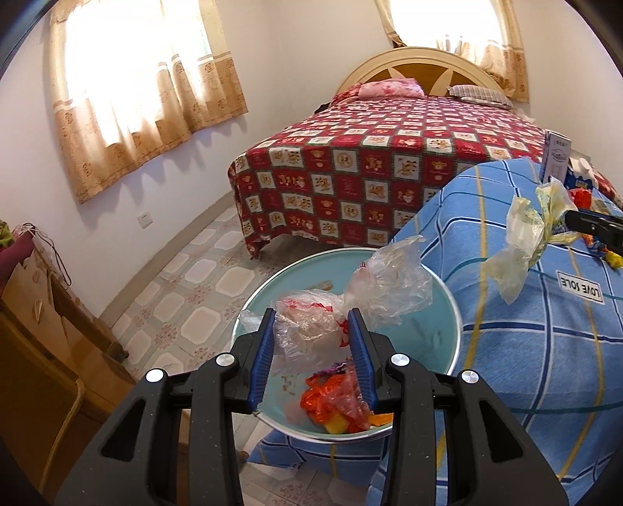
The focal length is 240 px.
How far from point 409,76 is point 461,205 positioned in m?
2.382

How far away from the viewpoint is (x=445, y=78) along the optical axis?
5.216ft

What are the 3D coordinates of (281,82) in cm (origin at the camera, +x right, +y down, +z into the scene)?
(-34.0, -194.6, 216.7)

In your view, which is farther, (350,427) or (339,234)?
(339,234)

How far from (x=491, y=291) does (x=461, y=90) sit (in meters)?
2.225

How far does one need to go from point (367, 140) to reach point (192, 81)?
147.9 centimetres

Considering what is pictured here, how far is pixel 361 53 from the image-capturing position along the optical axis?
179.7cm

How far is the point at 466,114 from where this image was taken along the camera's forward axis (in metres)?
0.947

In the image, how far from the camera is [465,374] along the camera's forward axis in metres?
0.060

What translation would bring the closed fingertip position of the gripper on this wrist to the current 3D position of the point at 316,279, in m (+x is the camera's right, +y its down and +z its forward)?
(0.006, -0.005, 0.179)

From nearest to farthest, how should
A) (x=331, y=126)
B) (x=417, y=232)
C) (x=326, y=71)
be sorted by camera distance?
(x=417, y=232)
(x=331, y=126)
(x=326, y=71)

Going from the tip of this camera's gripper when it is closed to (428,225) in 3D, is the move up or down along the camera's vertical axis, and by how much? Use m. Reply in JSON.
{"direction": "up", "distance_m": 0.086}

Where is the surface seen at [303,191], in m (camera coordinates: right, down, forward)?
(-0.033, -0.243, 0.882)

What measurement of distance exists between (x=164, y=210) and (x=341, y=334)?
165.9cm

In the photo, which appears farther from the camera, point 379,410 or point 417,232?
point 417,232

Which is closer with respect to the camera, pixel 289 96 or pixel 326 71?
pixel 326 71

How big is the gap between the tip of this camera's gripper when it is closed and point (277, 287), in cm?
15.6

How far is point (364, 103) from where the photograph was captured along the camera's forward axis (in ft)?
5.136

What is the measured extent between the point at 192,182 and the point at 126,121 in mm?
712

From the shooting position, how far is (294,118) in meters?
2.524

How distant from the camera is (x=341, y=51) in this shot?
1855 millimetres

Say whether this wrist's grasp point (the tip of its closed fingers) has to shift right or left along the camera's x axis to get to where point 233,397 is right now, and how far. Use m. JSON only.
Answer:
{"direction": "left", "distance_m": 0.023}

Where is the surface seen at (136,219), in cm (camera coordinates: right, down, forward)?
(-109.8, -22.9, 119.9)

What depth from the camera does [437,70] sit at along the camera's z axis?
157.6cm

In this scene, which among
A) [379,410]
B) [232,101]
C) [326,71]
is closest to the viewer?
[379,410]

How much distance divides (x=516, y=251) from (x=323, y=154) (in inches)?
27.87

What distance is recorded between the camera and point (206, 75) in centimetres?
130.9
